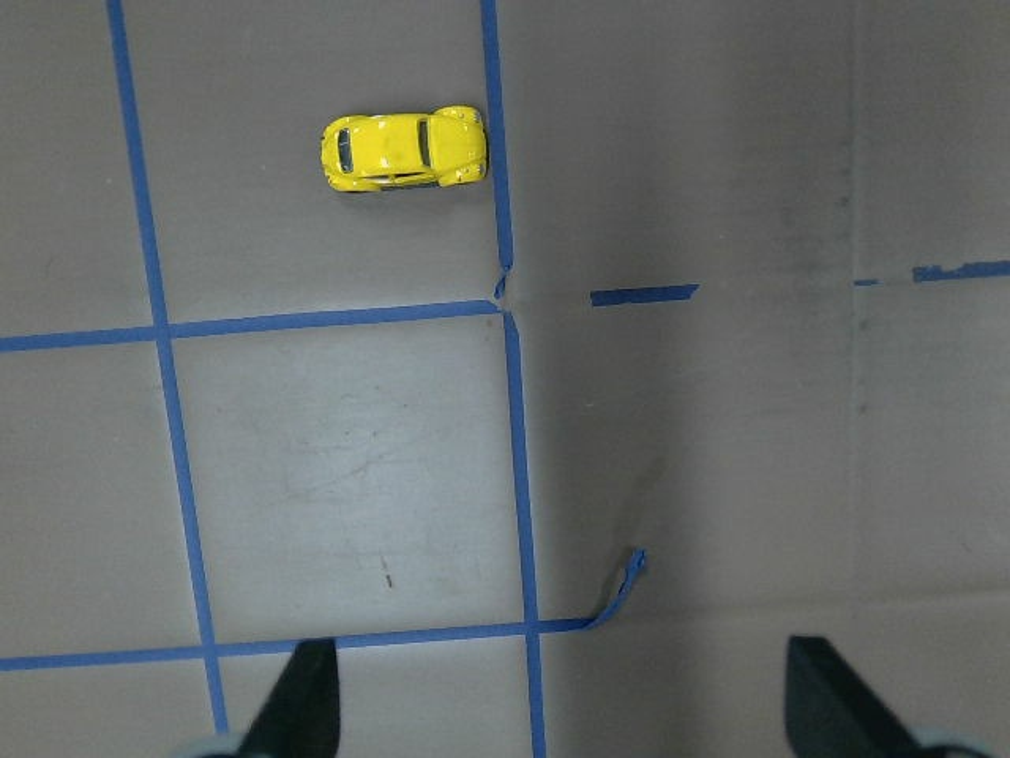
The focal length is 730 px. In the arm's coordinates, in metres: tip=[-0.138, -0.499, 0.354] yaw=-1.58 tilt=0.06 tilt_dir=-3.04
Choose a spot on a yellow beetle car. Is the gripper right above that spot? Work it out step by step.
Yellow beetle car: pixel (373, 153)
Where the gripper would land: (523, 380)
Error right in the picture ≈ -0.092 m
Error up in the picture ≈ 0.150 m
Picture right, in the arm's axes = (cos(yaw), sin(yaw)) = (cos(-1.58), sin(-1.58)) = (-0.009, -1.000)
Picture up, in the arm's axes = (-sin(yaw), cos(yaw)) = (1.000, -0.009)
Move = error right * picture right + error up * picture up = -0.092 * (-0.009, -1.000) + 0.150 * (1.000, -0.009) = (0.151, 0.091) m
Target = tip + move = (-0.138, -0.499) + (0.151, 0.091) = (0.013, -0.408) m
Distance to move = sqrt(0.151^2 + 0.091^2) = 0.176 m
Lined up (within 0.02 m)? 0.176 >= 0.02, so no
